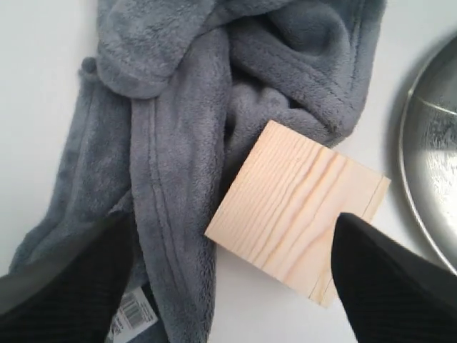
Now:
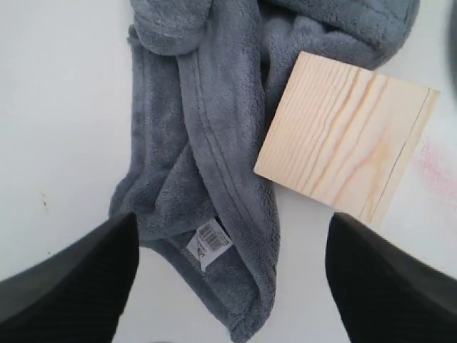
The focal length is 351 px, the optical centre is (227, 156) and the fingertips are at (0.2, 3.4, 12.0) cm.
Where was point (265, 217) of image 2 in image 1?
[202, 290]
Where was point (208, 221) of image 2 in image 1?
[133, 289]
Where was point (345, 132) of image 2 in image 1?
[304, 204]
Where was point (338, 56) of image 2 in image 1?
[300, 131]
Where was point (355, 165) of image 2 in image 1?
[311, 240]
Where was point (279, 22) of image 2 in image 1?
[247, 89]
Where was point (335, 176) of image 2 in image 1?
[290, 249]
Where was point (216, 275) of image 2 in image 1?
out of view
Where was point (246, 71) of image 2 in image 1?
[211, 128]
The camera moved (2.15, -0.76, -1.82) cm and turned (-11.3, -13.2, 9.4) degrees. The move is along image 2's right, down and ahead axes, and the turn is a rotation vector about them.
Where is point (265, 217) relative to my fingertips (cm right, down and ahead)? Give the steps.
Match in image 1: (202, 290)
Lens distortion: small
Corrected for the turn = (202, 290) rotated by (11.3, 13.2, -9.4) degrees = (298, 212)
Disparity in x = 298 - 265 = 33 px
Pixels from centre = 298 - 227 = 71 px
Depth = (focal length * move right - pixels from centre * move ahead) / disparity = (351 * 2.15 - 71 * (-1.82)) / 33 = (754.65 - (-129.22)) / 33 = 883.87 / 33 = 26.8 cm
Right of the camera = (x - centre x) * depth / focal length = (265 - 227) * 26.8 / 351 = 2.9 cm
Down from the camera = (y - centre y) * depth / focal length = (217 - 156) * 26.8 / 351 = 4.7 cm
From the fingertips = (right, down, depth) - fingertips = (2.9, 4.7, 26.8) - (0.2, 3.4, 12.0) = (2.7, 1.3, 14.8) cm
Would closing now pinch that exact spot? no
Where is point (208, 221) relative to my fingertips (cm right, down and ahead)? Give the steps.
Match in image 1: (133, 289)
Lens distortion: small
Corrected for the turn = (133, 289) rotated by (11.3, 13.2, -9.4) degrees = (234, 218)
Disparity in x = 234 - 208 = 26 px
Pixels from centre = 234 - 227 = 7 px
Depth = (focal length * move right - pixels from centre * move ahead) / disparity = (351 * 2.15 - 7 * (-1.82)) / 26 = (754.65 - (-12.74)) / 26 = 767.39 / 26 = 29.5 cm
Right of the camera = (x - centre x) * depth / focal length = (208 - 227) * 29.5 / 351 = -1.6 cm
Down from the camera = (y - centre y) * depth / focal length = (221 - 156) * 29.5 / 351 = 5.5 cm
From the fingertips = (right, down, depth) - fingertips = (-1.6, 5.5, 29.5) - (0.2, 3.4, 12.0) = (-1.8, 2.1, 17.5) cm
Would closing now pinch that exact spot? no
